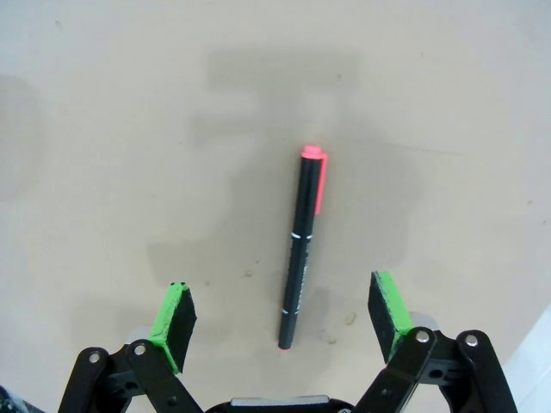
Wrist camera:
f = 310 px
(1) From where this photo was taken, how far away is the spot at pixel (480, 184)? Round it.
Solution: 18 centimetres
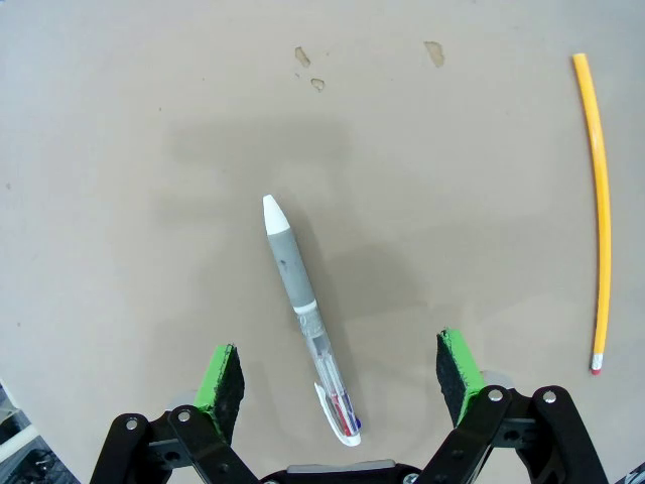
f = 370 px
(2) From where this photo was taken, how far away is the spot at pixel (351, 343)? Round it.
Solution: 18 centimetres
